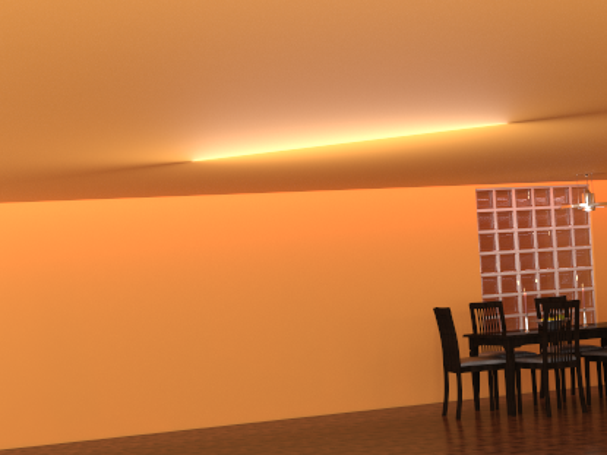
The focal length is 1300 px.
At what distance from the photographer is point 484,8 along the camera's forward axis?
3271mm

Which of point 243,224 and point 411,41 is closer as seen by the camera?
point 411,41

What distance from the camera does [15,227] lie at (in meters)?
9.40

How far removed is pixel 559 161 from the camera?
8.30 meters

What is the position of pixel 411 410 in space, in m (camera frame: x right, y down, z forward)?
(0.84, 1.41, 9.94)

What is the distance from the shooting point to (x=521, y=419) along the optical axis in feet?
29.0

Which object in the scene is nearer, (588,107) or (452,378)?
(588,107)

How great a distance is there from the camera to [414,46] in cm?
376

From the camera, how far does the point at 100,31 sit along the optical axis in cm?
331

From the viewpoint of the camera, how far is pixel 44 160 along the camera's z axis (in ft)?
20.7

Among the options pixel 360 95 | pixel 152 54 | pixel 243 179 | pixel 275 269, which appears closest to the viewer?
pixel 152 54

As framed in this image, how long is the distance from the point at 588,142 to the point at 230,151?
6.69ft

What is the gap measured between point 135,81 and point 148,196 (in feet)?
16.9

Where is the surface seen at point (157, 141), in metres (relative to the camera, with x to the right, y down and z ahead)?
(-0.64, -0.38, 5.80)

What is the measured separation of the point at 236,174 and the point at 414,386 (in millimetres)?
3231

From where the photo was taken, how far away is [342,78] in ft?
14.1

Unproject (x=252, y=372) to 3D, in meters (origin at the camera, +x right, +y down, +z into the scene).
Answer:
(-0.39, 1.11, 9.89)

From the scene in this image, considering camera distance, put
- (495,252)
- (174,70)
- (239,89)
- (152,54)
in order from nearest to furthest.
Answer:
(152,54) → (174,70) → (239,89) → (495,252)

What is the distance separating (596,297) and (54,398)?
4.58 meters

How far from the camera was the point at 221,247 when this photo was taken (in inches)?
389

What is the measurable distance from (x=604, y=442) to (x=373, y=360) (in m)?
3.05

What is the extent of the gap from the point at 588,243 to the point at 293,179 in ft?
11.7
